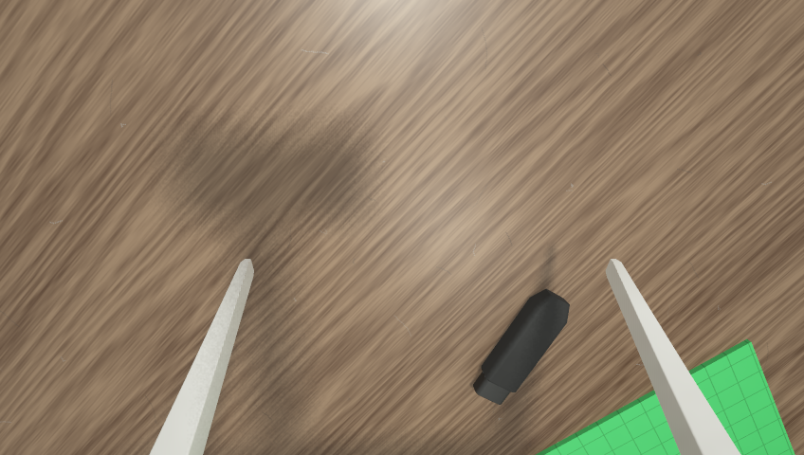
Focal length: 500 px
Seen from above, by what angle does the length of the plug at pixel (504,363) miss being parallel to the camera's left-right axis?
59°.
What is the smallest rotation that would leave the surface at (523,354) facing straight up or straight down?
0°.
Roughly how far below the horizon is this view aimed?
71°.
